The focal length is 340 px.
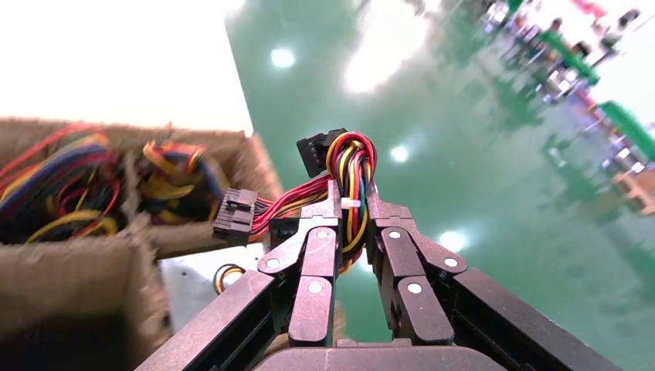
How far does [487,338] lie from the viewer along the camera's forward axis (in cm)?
8.5

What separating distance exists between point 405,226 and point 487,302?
4.3cm

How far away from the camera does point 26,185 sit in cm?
19.7

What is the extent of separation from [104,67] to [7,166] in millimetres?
460

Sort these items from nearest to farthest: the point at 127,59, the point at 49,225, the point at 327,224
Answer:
1. the point at 327,224
2. the point at 49,225
3. the point at 127,59

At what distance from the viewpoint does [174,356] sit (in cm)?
6.9

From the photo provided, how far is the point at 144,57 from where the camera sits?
631mm

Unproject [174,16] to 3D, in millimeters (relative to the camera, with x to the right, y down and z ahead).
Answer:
(-343, -381, 738)

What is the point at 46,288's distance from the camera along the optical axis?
221 millimetres

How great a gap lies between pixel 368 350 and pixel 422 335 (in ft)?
0.054

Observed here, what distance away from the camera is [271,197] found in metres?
0.280

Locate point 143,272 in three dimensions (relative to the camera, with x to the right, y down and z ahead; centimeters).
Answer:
(-12.4, 5.5, 22.3)

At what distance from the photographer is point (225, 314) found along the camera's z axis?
0.080 meters

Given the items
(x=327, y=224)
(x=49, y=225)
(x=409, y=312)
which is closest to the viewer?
(x=409, y=312)

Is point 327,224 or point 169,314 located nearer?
point 327,224

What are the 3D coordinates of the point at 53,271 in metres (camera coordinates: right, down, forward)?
(-0.174, 0.052, 0.211)

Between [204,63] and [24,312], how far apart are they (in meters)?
0.596

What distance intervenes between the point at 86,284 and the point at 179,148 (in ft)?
0.381

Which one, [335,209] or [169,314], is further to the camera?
[169,314]

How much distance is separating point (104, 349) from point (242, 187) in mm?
180

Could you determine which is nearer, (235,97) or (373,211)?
(373,211)

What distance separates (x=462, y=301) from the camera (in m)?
0.091

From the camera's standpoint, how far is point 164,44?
67.6 centimetres
